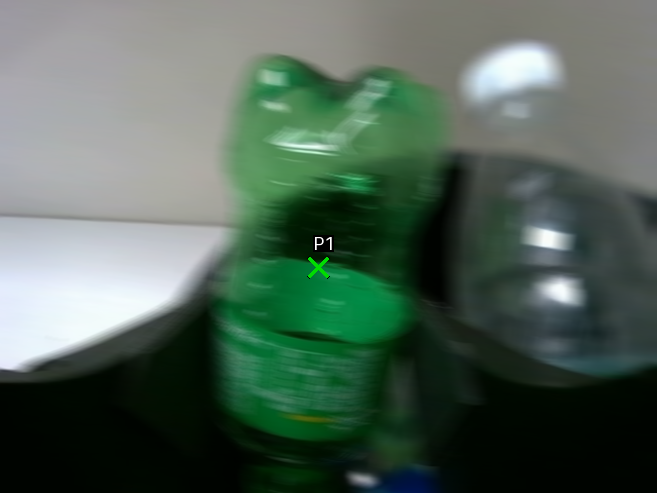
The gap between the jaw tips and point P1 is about 0.046 m.
